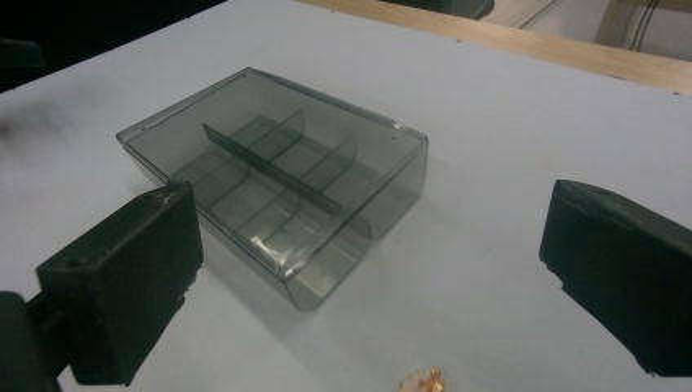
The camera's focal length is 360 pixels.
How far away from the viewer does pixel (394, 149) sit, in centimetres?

The depth is 21.1 cm.

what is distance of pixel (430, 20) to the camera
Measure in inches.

The depth is 19.0 in.

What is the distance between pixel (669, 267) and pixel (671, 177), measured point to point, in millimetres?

It comes to 236 mm.

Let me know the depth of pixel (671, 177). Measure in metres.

Pixel (671, 177) sits about 0.234 m away.

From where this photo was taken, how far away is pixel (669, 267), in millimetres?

Close to 61 mm.

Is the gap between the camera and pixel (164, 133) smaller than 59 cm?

Yes

